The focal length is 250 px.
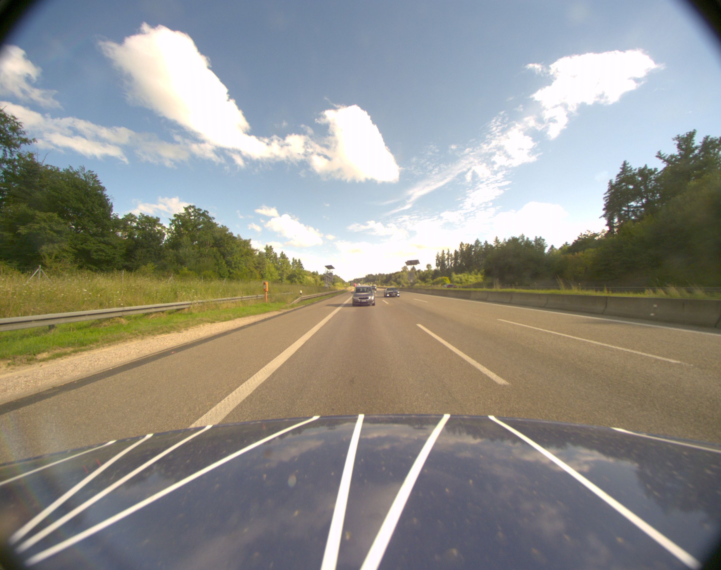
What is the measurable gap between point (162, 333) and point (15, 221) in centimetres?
3546

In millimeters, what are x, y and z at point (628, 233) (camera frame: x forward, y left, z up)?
(33926, -35672, 7266)

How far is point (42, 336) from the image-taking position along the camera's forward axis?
23.7ft

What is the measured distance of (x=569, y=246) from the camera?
68.1m

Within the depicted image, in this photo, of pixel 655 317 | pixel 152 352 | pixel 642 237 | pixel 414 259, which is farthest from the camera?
pixel 414 259

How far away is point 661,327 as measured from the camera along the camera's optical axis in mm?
8368

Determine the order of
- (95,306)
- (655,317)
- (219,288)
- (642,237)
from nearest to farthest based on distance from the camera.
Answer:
(655,317) → (95,306) → (219,288) → (642,237)

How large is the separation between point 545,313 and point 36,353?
1822cm

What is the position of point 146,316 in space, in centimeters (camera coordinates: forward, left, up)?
(1059, 901, -121)

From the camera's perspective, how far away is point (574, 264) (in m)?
41.0

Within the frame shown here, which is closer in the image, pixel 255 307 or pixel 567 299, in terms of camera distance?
pixel 567 299

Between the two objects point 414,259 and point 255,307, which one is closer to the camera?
point 255,307

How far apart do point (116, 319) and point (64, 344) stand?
2.38 metres

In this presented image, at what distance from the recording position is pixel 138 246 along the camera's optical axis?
45187 mm

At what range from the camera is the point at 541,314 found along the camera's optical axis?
12601 millimetres

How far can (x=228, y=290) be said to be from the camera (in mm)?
23726

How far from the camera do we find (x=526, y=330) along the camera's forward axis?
8512 mm

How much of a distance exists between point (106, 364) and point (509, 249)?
6536 centimetres

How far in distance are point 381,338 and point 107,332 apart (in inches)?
344

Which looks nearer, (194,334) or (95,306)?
(194,334)

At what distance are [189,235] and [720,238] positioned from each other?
8354 cm

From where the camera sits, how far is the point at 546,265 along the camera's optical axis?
49461mm

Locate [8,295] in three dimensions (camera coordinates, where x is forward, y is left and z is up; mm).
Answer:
(9263, 12918, -274)
